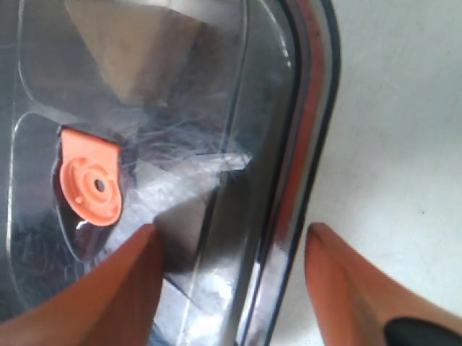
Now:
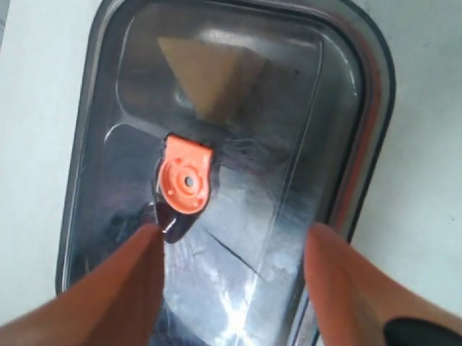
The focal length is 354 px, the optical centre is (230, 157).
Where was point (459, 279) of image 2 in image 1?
[428, 280]
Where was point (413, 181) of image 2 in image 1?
[375, 167]
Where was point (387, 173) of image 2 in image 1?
[345, 158]
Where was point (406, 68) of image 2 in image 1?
[365, 29]
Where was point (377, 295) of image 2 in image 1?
on the gripper
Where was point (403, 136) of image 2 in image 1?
[362, 114]
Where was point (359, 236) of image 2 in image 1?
hidden
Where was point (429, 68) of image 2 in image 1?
[392, 29]
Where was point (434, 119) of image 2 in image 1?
[398, 92]
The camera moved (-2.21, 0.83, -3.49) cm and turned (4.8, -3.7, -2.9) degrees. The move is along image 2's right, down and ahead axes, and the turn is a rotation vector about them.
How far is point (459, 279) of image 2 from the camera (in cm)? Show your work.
In image 1: (428, 280)
Lens distortion: small
With the camera's turn undone = (428, 280) rotated by (-4.8, 3.7, 2.9) degrees = (459, 331)
Shift in y = 331 - 279 = 52 px
Pixels from centre = 331 - 157 = 174 px
Depth = (focal length · move down - pixels from centre · move ahead) / shift = (354 · 0.83 - 174 · (-3.49)) / 52 = (293.82 - (-607.26)) / 52 = 901.08 / 52 = 17.3 cm
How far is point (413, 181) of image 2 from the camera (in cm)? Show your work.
In image 1: (375, 167)
Lens distortion: small
With the camera's turn undone = (375, 167) rotated by (-4.8, 3.7, 2.9) degrees = (402, 206)
Shift in y = 206 - 181 = 25 px
Pixels from centre = 206 - 157 = 49 px
Depth = (focal length · move down - pixels from centre · move ahead) / shift = (354 · 0.83 - 49 · (-3.49)) / 25 = (293.82 - (-171.01)) / 25 = 464.83 / 25 = 18.6 cm
